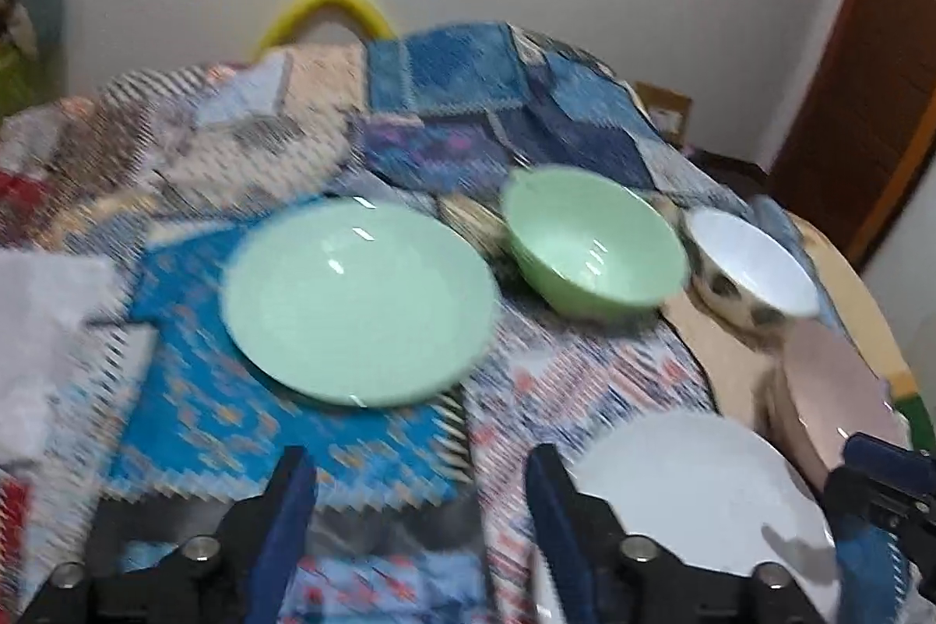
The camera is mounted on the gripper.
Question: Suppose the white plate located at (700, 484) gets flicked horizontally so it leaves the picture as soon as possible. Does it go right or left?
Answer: Right

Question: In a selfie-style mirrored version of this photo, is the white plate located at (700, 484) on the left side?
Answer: Yes

